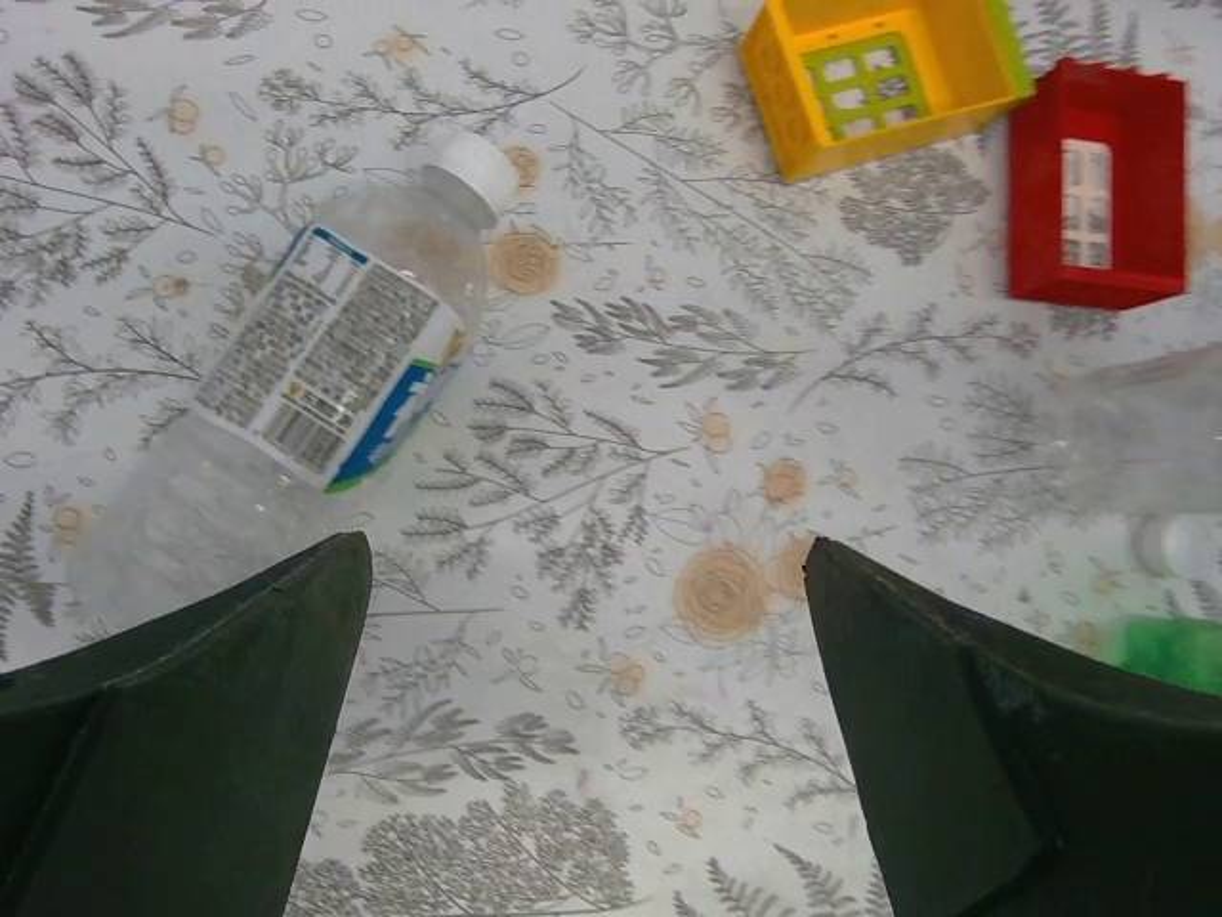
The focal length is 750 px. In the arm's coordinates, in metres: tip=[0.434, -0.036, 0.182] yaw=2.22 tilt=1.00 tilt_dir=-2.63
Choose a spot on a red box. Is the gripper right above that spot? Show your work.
Red box: at (1098, 182)
Going straight down, the gripper lands at: (514, 550)
Error right in the picture ≈ 0.276 m
Error up in the picture ≈ 0.175 m
Picture right, in the arm's axes = (cos(yaw), sin(yaw)) = (cos(2.22), sin(2.22)) = (-0.605, 0.797)
Picture up, in the arm's axes = (-sin(yaw), cos(yaw)) = (-0.797, -0.605)
Move = error right × picture right + error up × picture up = 0.276 × (-0.605, 0.797) + 0.175 × (-0.797, -0.605) = (-0.306, 0.114) m
Target = tip + move = (0.434, -0.036) + (-0.306, 0.114) = (0.128, 0.078) m
Distance to move = √((-0.306)² + 0.114²) = 0.327 m
Lined up (within 0.02 m)? 0.327 ≥ 0.02, so no
